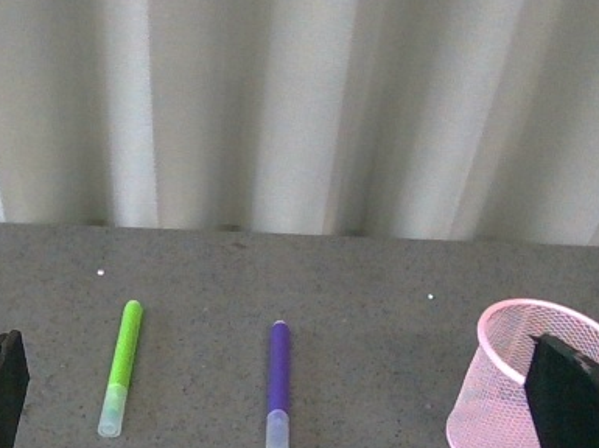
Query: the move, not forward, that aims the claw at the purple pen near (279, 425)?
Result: 3.7cm right / 26.8cm down.
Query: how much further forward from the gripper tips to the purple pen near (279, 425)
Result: Roughly 23.0cm.
